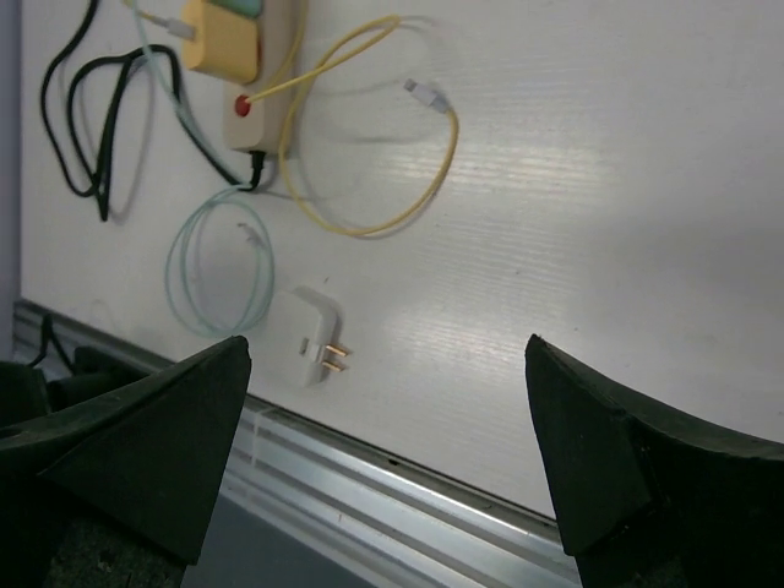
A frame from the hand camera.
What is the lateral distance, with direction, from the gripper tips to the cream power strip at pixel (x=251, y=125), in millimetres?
107 mm to the left
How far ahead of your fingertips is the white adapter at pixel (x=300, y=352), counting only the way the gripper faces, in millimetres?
111 mm
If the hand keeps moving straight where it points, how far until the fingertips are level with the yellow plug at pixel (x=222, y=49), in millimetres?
246 mm
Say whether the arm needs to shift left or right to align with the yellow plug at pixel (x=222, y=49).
left
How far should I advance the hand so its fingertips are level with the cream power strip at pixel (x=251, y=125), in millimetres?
237 mm
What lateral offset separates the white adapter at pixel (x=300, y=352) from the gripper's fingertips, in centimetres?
7.0 cm to the left
